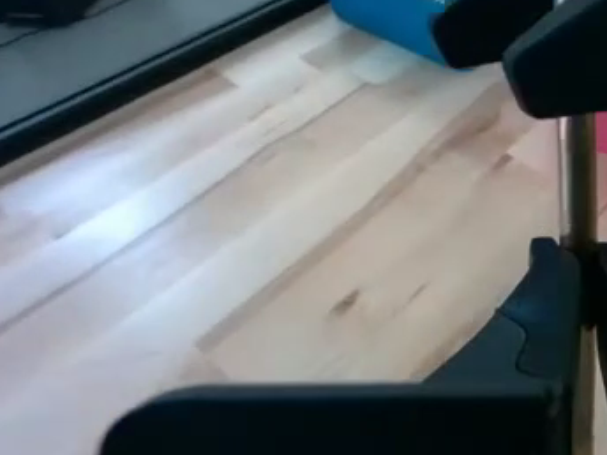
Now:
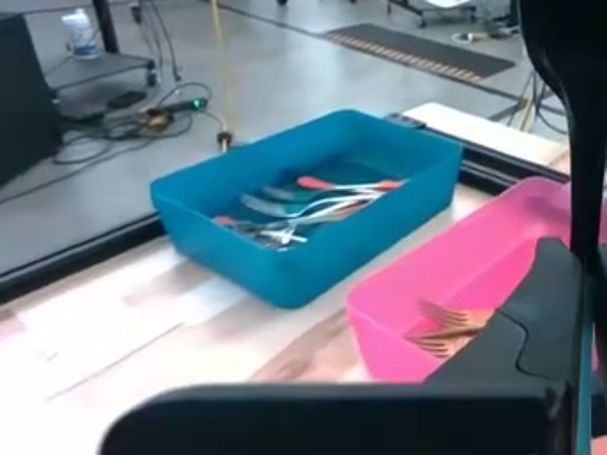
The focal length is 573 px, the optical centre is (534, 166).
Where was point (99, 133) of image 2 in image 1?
out of view
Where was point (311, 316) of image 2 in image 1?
[491, 73]
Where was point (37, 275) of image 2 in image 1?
[224, 39]
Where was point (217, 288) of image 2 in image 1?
[388, 52]
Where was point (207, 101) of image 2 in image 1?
out of view
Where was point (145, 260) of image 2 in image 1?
[312, 27]
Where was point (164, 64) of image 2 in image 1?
out of view
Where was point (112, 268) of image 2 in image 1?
[284, 35]
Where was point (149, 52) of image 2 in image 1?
out of view
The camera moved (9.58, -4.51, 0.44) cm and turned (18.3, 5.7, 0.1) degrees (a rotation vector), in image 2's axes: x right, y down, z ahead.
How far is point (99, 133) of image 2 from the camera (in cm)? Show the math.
Match in image 1: out of view, so can't triangulate
Depth by eye ≈ 256.5 cm
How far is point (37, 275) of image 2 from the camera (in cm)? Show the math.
Match in image 1: (224, 39)
Lens distortion: too large to triangulate
Depth by eye ≈ 47.4 cm
